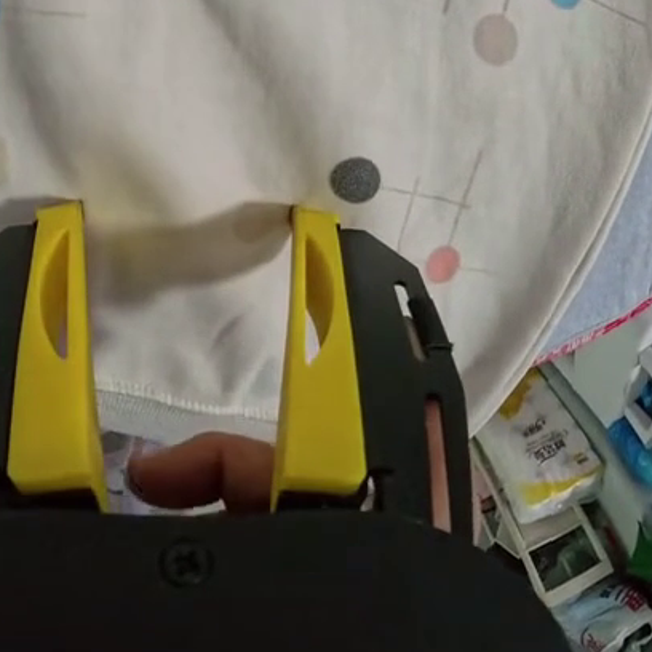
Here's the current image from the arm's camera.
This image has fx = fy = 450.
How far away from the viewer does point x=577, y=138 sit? 0.183 metres
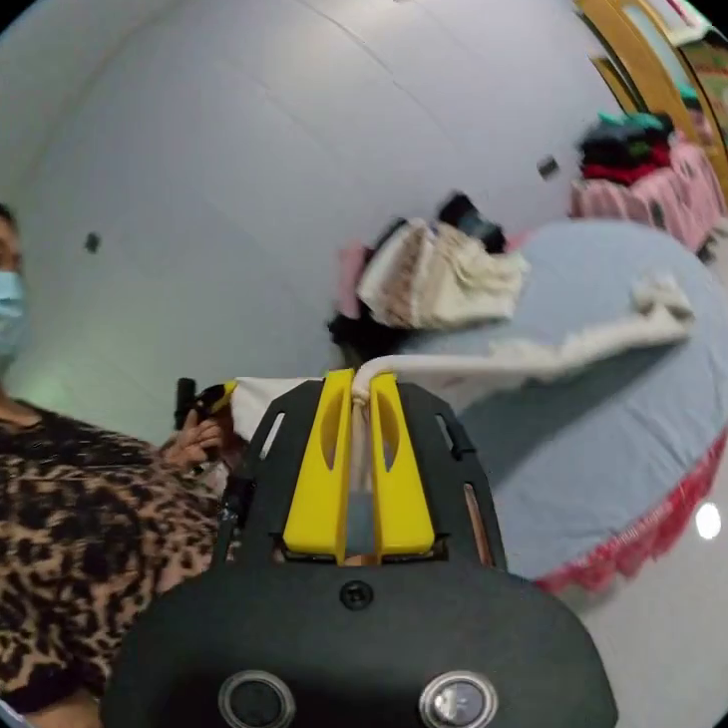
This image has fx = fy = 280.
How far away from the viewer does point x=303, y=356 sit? 1.659 metres
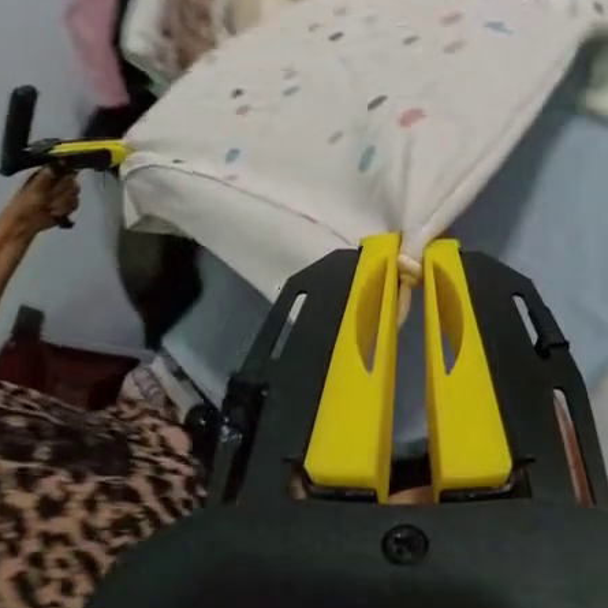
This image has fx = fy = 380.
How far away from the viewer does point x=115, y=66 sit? 0.717 metres
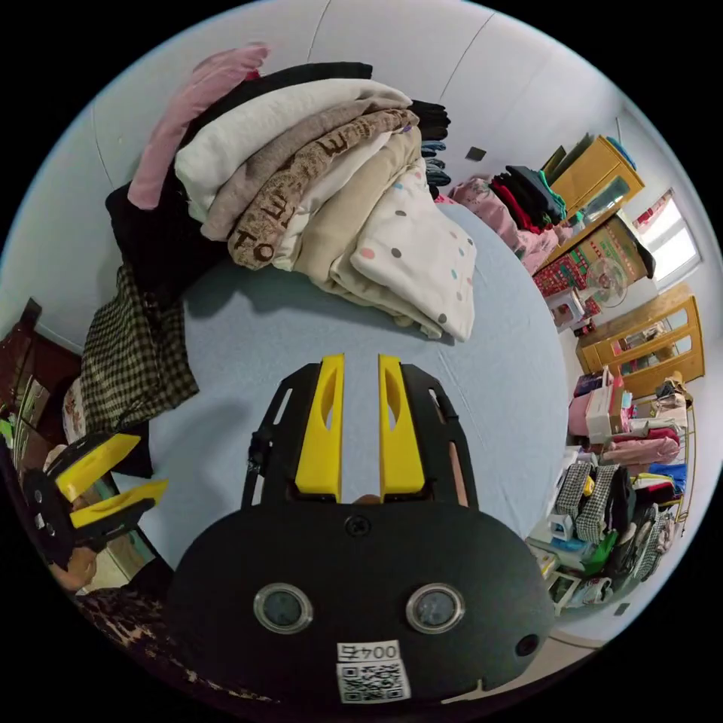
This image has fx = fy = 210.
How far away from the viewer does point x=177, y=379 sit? 0.264 metres
